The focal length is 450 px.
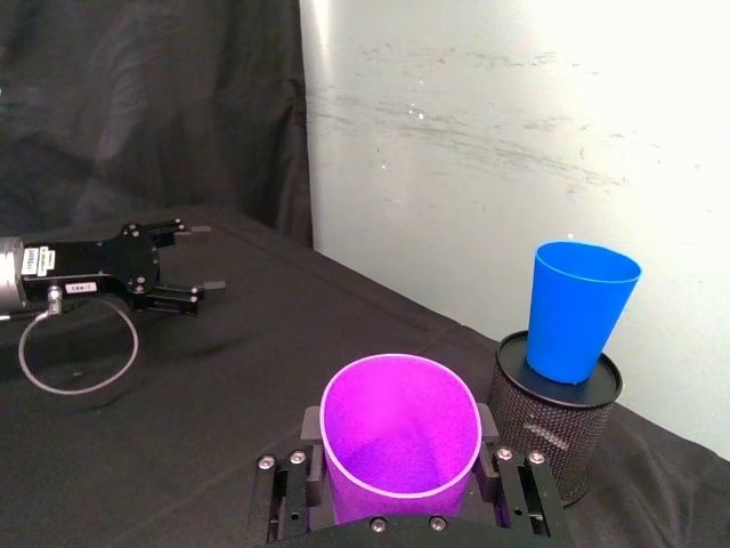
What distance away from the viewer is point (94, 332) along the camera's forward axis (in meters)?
0.479

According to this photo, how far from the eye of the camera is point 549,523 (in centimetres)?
11.4

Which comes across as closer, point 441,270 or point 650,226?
point 650,226

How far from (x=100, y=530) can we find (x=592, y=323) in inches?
13.41

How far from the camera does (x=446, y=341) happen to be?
50.1 cm

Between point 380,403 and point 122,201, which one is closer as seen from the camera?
point 380,403

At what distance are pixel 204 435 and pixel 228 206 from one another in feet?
2.115

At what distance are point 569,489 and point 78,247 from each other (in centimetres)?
43.1

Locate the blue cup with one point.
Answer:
(576, 309)

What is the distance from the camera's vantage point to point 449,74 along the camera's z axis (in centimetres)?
77.2

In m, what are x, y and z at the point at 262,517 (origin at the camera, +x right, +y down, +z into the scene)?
(-0.027, 0.064, 0.118)

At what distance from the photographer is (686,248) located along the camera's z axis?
1.965 ft

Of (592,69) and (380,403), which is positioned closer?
(380,403)

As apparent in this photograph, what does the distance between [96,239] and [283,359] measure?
0.453 meters

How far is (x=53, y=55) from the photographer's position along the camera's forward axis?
2.215ft

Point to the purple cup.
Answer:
[399,438]

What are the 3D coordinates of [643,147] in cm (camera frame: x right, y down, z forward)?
(37.7, -17.1, 60.0)

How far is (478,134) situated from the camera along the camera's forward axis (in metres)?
0.768

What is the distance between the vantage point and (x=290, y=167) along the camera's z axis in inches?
39.59
